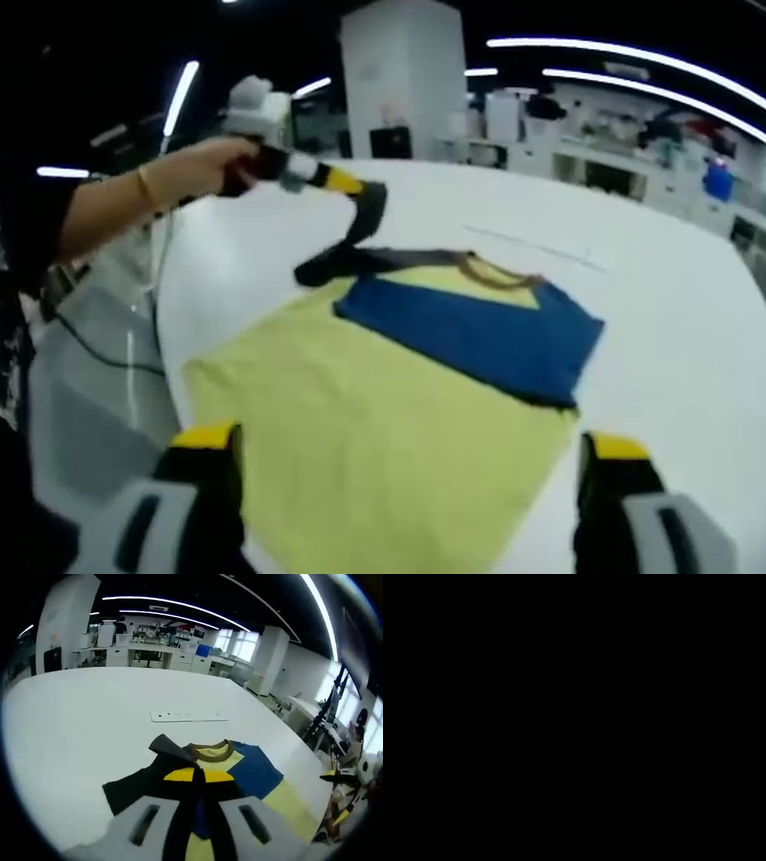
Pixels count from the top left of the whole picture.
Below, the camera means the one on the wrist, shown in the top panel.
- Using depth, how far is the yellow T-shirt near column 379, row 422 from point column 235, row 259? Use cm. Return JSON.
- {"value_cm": 48.9}
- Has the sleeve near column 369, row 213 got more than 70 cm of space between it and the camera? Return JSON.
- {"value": false}
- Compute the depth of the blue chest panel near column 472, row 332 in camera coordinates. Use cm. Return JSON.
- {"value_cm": 30.4}
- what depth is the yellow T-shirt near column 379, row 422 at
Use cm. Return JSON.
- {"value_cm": 23.0}
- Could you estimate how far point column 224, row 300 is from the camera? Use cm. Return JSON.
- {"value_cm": 43.3}
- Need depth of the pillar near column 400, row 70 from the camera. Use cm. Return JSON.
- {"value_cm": 232.1}
